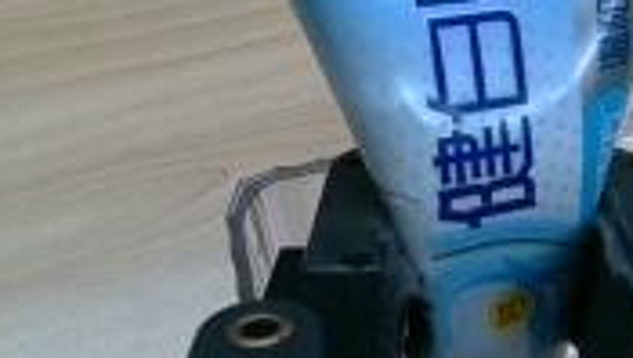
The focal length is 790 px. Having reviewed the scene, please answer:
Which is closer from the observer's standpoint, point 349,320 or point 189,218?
point 349,320

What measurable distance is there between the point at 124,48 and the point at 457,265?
0.225 metres

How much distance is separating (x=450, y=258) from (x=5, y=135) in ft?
0.718

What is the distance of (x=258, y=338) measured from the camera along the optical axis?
0.073 metres

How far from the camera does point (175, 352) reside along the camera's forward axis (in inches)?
8.99

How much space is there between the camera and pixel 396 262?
3.14 inches

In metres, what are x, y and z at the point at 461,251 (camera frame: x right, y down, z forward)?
(0.015, 0.007, 0.078)

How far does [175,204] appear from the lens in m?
0.252

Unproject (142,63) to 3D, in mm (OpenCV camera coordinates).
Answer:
(-59, -40, 279)

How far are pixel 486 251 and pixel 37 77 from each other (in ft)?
0.756

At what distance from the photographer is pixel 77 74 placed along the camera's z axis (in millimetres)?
277

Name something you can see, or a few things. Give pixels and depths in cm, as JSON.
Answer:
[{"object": "toothpaste tube", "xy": [464, 34], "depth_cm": 6.7}]

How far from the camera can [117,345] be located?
0.753 feet

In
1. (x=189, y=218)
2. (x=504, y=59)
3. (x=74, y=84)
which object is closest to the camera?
(x=504, y=59)

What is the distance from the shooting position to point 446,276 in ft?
0.261

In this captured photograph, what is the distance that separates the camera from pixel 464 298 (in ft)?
0.265

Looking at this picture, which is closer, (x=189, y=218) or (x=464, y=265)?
(x=464, y=265)
